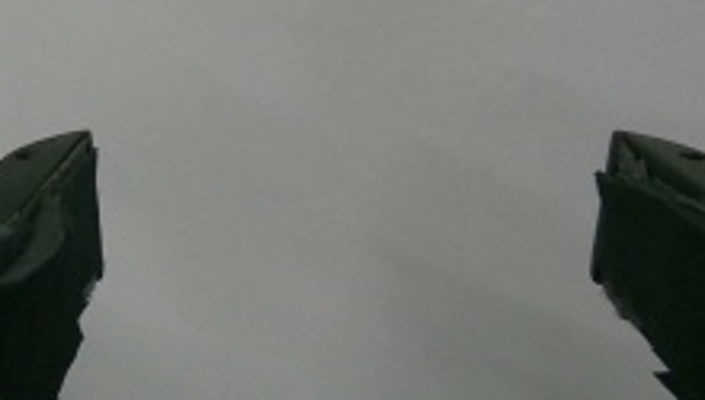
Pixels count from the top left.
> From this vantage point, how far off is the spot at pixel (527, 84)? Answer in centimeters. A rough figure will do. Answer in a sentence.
In this image, the depth of the spot at pixel (527, 84) is roughly 17 centimetres.
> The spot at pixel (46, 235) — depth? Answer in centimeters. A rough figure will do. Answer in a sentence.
In camera coordinates, the spot at pixel (46, 235) has a depth of 8 centimetres.
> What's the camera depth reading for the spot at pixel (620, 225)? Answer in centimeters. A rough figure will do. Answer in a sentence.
The spot at pixel (620, 225) is at a depth of 10 centimetres.
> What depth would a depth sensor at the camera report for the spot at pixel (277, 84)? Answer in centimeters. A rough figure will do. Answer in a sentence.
The z-distance from the camera to the spot at pixel (277, 84) is 17 centimetres.
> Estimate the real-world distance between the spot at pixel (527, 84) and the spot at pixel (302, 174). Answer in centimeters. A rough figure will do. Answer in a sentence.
A string stretched from the spot at pixel (527, 84) to the spot at pixel (302, 174) would measure 6 centimetres.
